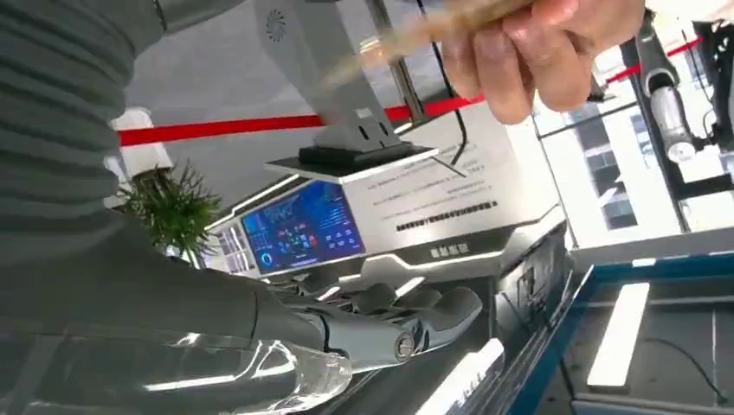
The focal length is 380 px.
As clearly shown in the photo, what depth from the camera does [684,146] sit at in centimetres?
145.9

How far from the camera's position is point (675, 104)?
145.2 centimetres

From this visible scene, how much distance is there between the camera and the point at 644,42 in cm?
147.3

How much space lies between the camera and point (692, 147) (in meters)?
1.449

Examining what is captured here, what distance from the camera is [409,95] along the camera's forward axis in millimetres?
1429
